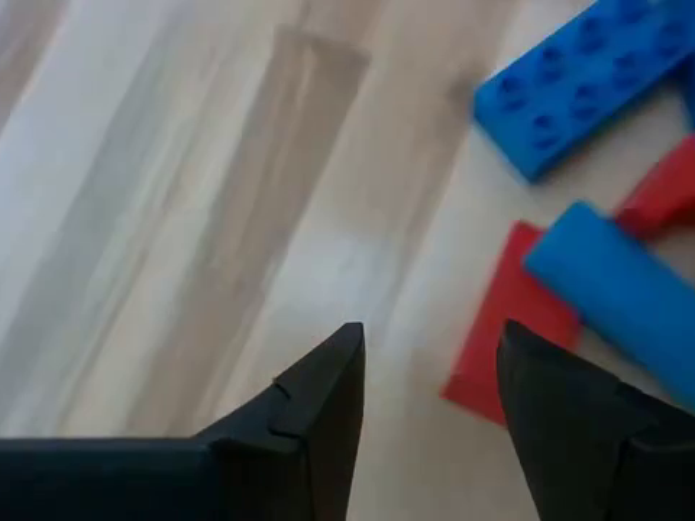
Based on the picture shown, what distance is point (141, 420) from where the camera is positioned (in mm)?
167

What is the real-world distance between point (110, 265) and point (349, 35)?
12.4cm

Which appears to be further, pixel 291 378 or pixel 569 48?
pixel 569 48

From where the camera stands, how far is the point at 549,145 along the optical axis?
13.9 cm

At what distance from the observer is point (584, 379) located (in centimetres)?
7.2

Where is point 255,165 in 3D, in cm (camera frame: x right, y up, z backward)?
(-3.3, 3.5, -17.7)

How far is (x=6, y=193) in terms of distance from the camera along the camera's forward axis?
0.633 feet

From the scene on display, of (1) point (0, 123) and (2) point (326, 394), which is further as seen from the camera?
(1) point (0, 123)

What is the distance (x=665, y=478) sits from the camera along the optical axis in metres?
0.048

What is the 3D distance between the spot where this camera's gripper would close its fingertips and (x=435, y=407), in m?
0.052

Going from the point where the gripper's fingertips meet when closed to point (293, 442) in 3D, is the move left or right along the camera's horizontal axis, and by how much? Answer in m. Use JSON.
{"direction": "left", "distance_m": 0.025}

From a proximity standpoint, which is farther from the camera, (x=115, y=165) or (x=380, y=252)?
(x=115, y=165)

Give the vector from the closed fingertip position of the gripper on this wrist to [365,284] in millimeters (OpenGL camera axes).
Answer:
(-12, 12, -54)

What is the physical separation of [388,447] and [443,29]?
0.496 ft

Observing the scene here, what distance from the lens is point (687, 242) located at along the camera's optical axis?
0.144 meters

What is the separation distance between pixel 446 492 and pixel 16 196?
7.62 inches

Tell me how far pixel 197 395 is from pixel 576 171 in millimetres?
152

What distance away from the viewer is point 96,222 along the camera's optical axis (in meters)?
0.184

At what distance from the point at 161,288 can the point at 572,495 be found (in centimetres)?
14.9

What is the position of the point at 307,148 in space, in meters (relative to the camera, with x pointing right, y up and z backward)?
(-0.014, 0.041, -0.174)

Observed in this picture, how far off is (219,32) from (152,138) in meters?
0.050

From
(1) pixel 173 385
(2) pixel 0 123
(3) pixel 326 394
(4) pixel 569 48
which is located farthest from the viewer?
(2) pixel 0 123

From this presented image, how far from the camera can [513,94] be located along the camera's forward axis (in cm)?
14.2

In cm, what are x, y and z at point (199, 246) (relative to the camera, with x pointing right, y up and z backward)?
(-5.3, 0.5, -17.5)

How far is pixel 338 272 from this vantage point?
164 mm

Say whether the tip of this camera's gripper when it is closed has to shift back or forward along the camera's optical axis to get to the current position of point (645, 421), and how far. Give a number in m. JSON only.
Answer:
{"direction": "back", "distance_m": 0.050}

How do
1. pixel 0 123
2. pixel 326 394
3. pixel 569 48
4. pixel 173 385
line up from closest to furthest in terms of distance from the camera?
pixel 326 394 < pixel 569 48 < pixel 173 385 < pixel 0 123
